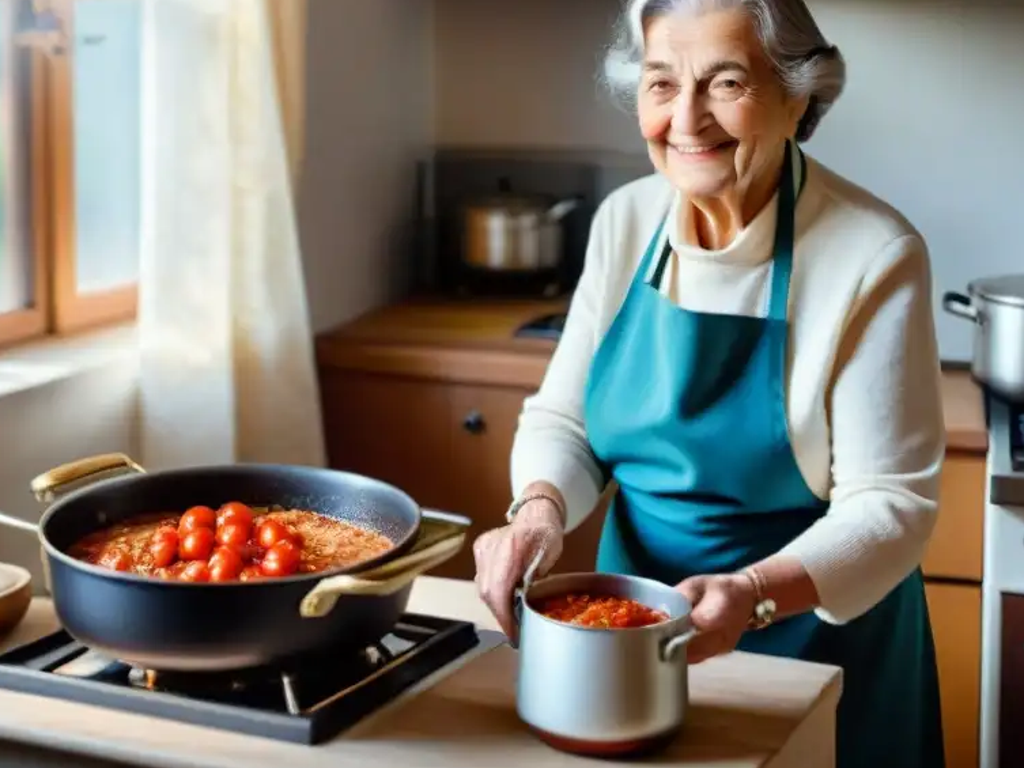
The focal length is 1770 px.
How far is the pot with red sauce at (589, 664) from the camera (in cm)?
153.4
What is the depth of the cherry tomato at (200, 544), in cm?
167.3
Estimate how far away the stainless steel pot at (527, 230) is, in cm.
352.7
